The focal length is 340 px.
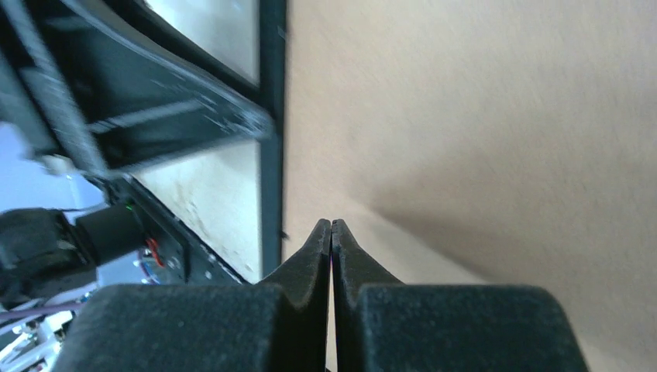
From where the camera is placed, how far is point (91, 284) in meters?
0.362

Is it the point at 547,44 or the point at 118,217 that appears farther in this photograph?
the point at 118,217

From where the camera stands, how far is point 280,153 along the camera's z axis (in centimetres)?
18.8

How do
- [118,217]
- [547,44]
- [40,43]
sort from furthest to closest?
[118,217] > [40,43] > [547,44]

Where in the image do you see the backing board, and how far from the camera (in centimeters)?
(481,139), 12.1 centimeters

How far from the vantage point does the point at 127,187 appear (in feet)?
1.337

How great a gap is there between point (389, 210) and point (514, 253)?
53 millimetres

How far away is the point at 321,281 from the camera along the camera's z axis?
80mm

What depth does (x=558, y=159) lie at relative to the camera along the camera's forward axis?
0.350 feet

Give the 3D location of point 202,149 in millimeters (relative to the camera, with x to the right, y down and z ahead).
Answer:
(-66, -21, 169)

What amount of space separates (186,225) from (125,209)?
0.087m

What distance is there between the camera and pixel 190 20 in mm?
230

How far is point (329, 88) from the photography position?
152 mm

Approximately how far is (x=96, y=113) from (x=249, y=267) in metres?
0.187

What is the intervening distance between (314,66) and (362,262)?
0.324 feet

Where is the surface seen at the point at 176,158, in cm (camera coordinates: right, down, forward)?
(-7.7, -1.6, 16.3)

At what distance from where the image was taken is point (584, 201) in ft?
0.346

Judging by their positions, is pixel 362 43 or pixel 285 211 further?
pixel 285 211
